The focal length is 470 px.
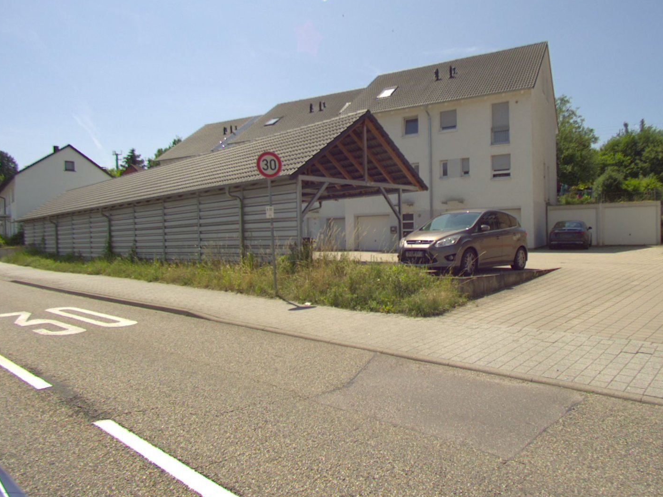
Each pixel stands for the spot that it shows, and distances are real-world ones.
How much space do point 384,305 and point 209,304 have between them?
3.97 metres

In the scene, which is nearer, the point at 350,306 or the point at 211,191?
the point at 350,306

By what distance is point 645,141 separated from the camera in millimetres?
72772

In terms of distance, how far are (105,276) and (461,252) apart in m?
14.3

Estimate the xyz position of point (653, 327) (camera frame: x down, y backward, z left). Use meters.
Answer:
(1.08, -6.35, -4.55)

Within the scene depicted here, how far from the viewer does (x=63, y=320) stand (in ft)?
31.4

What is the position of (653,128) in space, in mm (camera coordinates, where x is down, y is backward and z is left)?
(-19466, -74815, -54052)

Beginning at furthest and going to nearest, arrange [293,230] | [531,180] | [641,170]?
1. [641,170]
2. [531,180]
3. [293,230]

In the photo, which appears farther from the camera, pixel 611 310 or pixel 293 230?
pixel 293 230

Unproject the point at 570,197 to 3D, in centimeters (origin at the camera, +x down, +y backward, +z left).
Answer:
(-360, -3297, -1738)

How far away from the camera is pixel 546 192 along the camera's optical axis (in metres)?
28.4

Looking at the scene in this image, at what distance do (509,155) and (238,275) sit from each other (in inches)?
705

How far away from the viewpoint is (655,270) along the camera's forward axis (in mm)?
12095

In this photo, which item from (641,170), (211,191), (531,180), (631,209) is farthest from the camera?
(641,170)

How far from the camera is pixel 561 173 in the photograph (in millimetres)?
43376

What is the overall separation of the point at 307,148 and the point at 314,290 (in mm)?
5397

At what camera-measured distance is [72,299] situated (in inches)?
521

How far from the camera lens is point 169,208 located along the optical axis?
1820 cm

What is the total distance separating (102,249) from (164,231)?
6.74 metres

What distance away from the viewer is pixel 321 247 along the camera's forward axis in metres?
10.5

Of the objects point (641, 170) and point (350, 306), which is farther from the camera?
point (641, 170)

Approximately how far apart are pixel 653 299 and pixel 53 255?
2997cm

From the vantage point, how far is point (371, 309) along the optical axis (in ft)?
29.3
